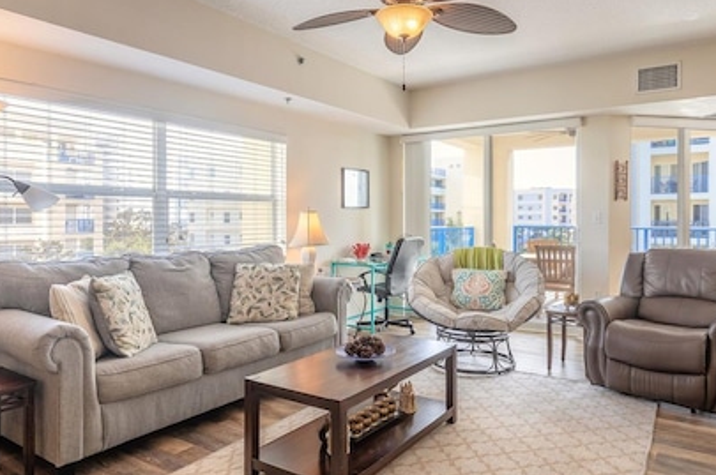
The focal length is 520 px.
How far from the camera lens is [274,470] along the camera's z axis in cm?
240

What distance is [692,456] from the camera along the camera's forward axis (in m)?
2.58

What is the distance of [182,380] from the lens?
289 cm

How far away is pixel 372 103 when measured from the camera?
5218 mm

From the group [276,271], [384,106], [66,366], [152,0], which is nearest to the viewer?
[66,366]

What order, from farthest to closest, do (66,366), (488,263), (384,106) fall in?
(384,106), (488,263), (66,366)

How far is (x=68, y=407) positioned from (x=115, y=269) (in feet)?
3.54

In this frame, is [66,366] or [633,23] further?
[633,23]

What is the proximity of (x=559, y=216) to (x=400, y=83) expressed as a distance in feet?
7.44

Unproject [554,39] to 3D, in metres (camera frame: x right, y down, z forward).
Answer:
(1.61, -1.62, 4.08)

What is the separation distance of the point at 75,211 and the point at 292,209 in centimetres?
200

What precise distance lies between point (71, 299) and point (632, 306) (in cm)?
365

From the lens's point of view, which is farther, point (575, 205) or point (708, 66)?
point (575, 205)

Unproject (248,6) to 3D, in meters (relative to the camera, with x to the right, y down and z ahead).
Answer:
(-0.74, -1.59, 3.53)

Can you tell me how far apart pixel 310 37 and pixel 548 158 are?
117 inches

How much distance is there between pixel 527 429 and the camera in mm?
2929

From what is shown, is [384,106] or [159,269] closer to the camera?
[159,269]

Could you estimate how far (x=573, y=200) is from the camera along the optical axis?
5285 mm

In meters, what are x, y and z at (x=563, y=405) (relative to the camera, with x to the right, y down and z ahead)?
(1.31, 1.06, 3.28)

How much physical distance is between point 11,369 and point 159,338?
0.75 metres

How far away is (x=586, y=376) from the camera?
12.3ft

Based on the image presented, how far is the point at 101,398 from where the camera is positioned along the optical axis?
8.48ft

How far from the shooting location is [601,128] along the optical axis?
4922mm
